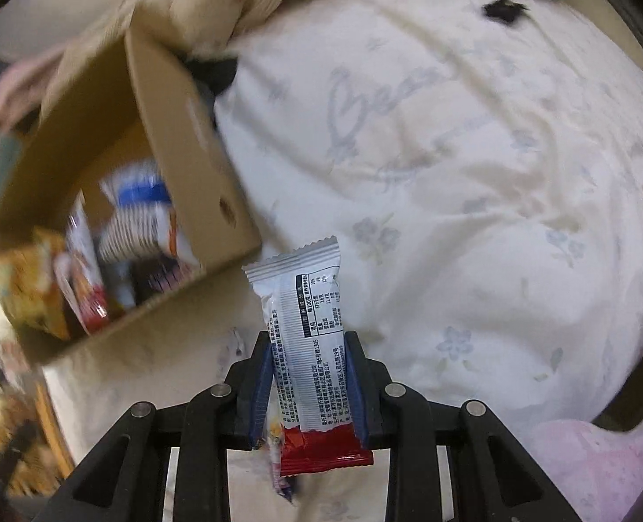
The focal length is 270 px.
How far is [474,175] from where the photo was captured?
0.152 metres

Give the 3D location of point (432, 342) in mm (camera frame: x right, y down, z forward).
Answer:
(67, 48, 147)

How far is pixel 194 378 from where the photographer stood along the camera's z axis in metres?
0.186

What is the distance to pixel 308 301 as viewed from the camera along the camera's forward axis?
12.1cm

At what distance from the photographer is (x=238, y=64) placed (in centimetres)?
25.1

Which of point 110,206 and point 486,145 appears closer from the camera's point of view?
point 486,145

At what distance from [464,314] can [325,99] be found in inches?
7.69

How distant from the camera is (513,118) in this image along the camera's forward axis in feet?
0.478

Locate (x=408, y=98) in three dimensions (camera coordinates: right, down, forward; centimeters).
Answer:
(7.0, -12.8, 17.8)

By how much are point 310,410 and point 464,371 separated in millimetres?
96

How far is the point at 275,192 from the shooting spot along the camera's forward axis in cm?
19.7

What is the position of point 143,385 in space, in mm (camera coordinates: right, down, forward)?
(-169, 118, 198)

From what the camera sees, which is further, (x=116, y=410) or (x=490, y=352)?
(x=116, y=410)

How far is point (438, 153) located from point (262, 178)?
133 mm

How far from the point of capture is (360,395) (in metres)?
0.077

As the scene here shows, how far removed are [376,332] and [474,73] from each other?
235 millimetres

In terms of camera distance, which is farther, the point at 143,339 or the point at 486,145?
the point at 143,339

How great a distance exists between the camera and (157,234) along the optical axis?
0.162m

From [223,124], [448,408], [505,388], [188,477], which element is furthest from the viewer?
[223,124]

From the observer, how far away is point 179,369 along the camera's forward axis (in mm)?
192

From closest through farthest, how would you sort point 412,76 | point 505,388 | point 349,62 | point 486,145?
point 505,388 → point 486,145 → point 412,76 → point 349,62

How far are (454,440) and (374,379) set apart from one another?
0.035 metres

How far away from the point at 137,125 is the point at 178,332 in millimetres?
213
